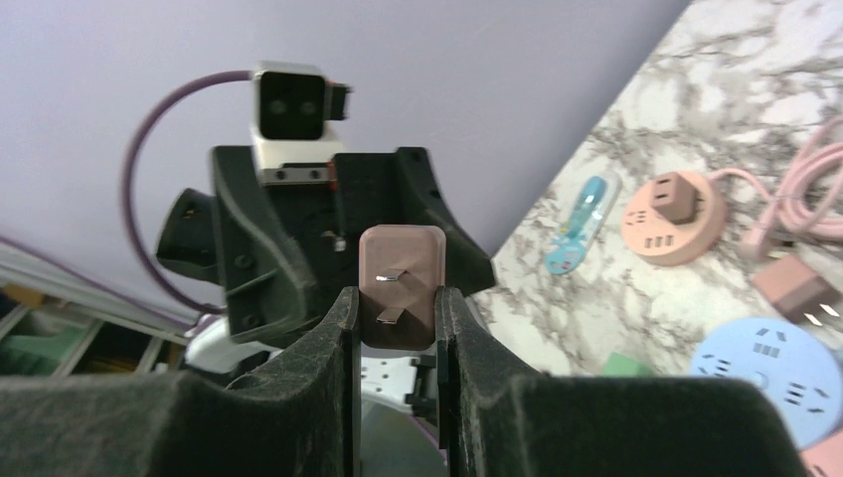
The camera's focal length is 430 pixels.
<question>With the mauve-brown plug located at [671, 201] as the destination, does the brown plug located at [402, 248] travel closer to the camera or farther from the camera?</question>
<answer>Farther</answer>
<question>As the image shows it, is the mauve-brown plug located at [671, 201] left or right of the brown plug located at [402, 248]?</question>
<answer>Right</answer>
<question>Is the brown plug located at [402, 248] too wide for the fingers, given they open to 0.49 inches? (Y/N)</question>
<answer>Y</answer>
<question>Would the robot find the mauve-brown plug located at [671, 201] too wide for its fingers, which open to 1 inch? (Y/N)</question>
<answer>Y</answer>
